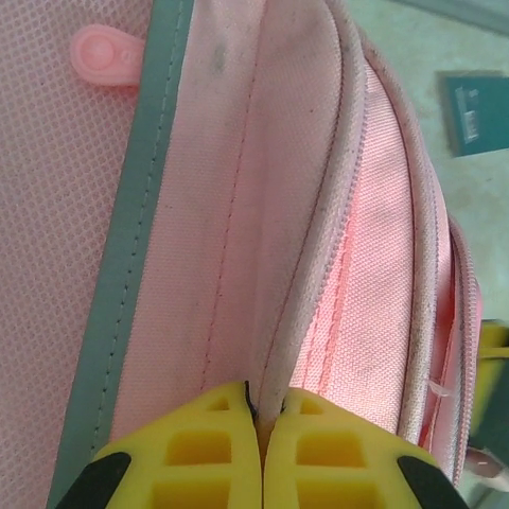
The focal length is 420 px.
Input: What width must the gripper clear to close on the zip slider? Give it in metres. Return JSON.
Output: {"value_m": 0.017}
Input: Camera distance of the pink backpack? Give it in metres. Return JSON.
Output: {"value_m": 0.083}
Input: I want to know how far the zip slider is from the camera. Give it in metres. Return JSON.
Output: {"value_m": 0.100}
